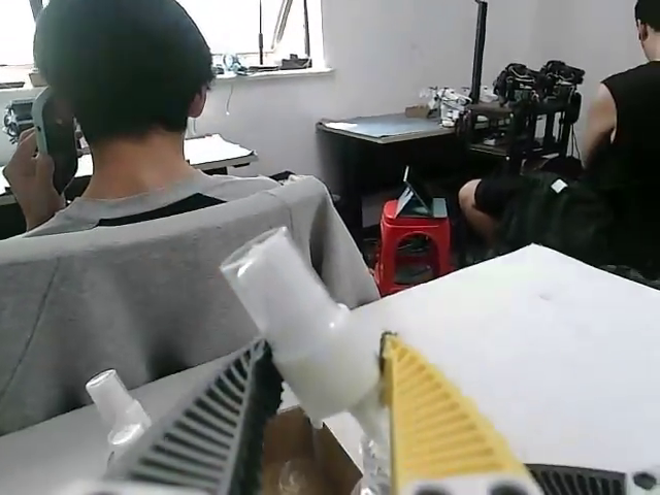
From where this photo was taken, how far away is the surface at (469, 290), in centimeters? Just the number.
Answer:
67.1
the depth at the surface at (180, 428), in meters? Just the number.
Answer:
0.088
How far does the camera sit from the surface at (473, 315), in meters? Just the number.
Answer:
0.606
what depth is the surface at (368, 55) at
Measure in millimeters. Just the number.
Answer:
2407
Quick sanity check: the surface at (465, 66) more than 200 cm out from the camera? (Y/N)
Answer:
Y
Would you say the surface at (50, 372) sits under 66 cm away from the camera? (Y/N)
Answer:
Y
